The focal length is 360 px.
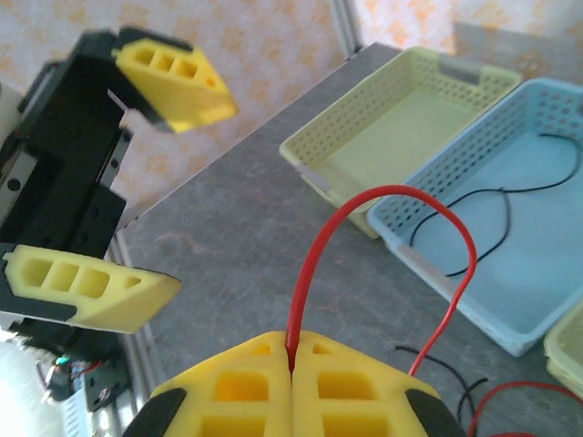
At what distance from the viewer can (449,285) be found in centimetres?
33.7

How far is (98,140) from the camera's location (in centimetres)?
19.9

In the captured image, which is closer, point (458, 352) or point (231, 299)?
point (458, 352)

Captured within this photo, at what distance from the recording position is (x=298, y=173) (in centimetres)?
64.1

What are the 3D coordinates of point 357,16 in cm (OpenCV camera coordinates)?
(14.2, -45.3, 80.5)

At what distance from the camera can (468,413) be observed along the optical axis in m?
0.342

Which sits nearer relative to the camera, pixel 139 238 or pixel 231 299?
pixel 231 299

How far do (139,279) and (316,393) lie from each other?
0.105 meters

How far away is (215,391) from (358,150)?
0.579 metres

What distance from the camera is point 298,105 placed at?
772 millimetres

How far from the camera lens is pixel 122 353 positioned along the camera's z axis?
54.0 centimetres

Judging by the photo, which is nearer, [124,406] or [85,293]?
[85,293]

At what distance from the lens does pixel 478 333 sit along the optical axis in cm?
38.0

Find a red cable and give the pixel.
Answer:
(352, 204)

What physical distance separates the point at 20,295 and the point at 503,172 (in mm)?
525

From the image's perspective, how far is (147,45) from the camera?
18.3cm

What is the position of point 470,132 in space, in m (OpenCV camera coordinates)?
(0.220, -0.104, 0.445)

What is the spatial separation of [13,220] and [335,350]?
171 millimetres
